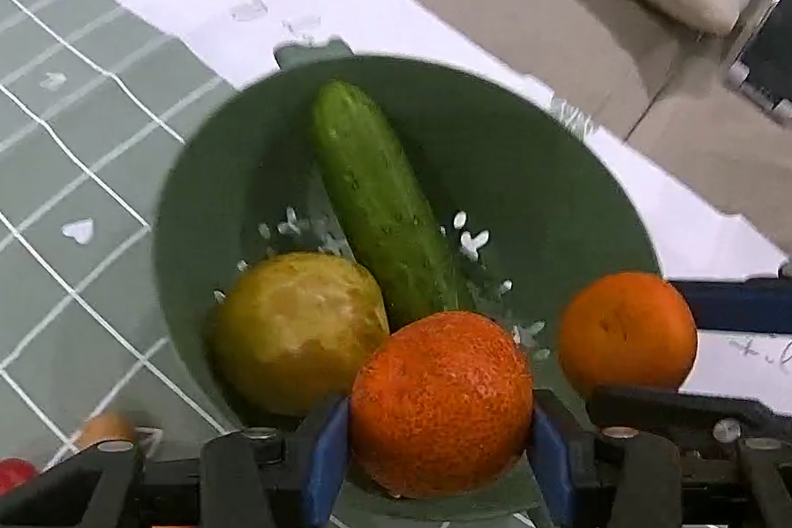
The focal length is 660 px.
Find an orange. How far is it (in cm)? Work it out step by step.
Location: (626, 331)
Opposite edges: (558, 340), (694, 324)
Span in the image = sqrt((694 - 558)^2 + (340 - 324)^2) = 137 px
Real span: about 4.0 cm
Depth = focal length * real span / span in the image = 660 * 4.0 / 137 = 19.3 cm
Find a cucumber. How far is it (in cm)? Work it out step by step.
Location: (386, 215)
Opposite edges: (341, 225), (418, 186)
Span in the image = sqrt((418 - 341)^2 + (225 - 186)^2) = 86 px
Real span: about 3.5 cm
Depth = focal length * real span / span in the image = 660 * 3.5 / 86 = 26.9 cm
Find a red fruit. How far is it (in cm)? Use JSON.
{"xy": [8, 467], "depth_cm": 19.6}
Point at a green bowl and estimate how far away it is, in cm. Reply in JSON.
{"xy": [547, 220], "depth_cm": 30.6}
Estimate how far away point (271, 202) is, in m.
0.294
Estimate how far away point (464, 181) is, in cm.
32.2
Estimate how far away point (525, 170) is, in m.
0.304
